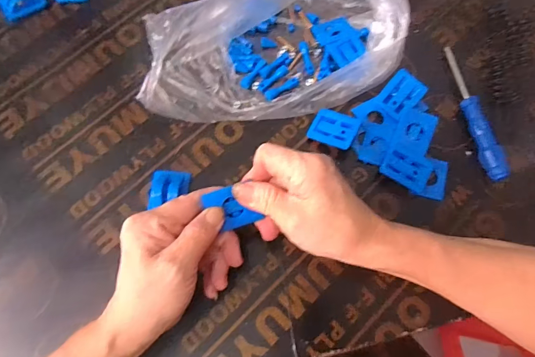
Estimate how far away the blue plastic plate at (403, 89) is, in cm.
36.9
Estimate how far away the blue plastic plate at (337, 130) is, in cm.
36.4
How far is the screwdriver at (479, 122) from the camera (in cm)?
37.1
